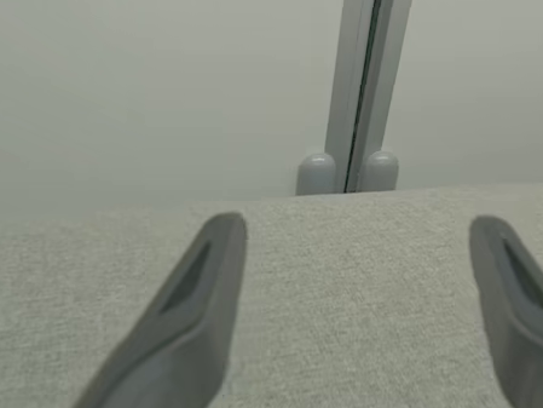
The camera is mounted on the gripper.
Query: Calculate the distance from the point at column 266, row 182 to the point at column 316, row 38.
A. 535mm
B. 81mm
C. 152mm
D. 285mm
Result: C
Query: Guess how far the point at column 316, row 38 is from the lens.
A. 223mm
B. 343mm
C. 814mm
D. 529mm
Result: D
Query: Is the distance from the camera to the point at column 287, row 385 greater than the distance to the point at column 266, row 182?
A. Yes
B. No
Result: B
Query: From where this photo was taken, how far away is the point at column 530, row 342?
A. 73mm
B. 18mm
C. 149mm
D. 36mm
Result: A
